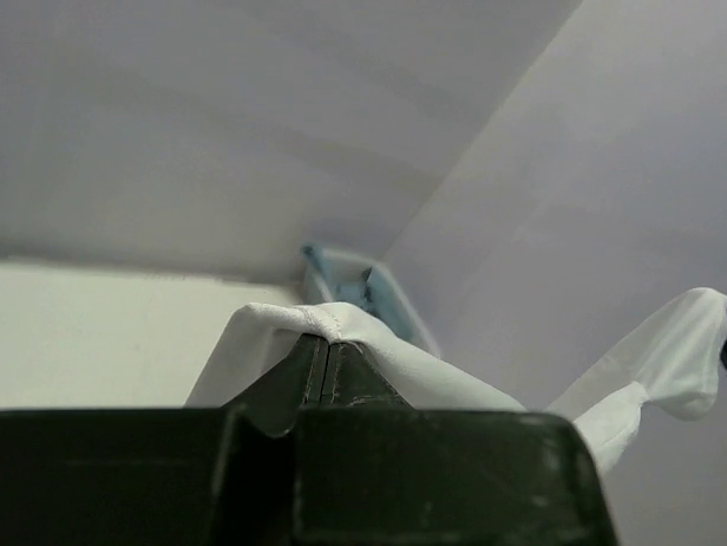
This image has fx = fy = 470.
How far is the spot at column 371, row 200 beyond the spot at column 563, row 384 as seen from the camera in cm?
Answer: 19.8
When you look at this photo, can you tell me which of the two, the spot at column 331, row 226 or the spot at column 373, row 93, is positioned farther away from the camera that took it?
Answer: spot at column 331, row 226
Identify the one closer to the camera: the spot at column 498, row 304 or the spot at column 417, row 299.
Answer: spot at column 498, row 304
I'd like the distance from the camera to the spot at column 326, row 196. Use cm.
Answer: 101.4
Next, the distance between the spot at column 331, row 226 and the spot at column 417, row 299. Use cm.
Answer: 28.6
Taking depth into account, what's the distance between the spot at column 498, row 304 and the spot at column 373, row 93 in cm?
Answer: 50.7
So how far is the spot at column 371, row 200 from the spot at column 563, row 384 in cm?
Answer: 56.7
